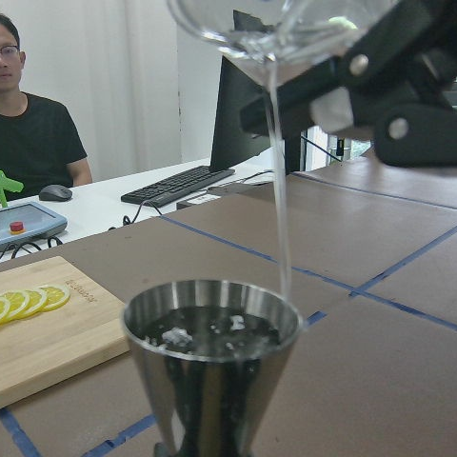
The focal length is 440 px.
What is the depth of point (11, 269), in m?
0.592
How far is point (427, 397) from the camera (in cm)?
36.2
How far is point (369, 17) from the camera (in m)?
0.163
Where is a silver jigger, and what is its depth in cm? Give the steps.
Location: (209, 387)
Edge pixels: (138, 368), (283, 368)
Size in pixels = 283 - 138 = 145 px
Physical size ~ 3.6 cm
Distance from the camera = focal length * physical size / size in pixels = 440 * 3.6 / 145 = 10.9 cm
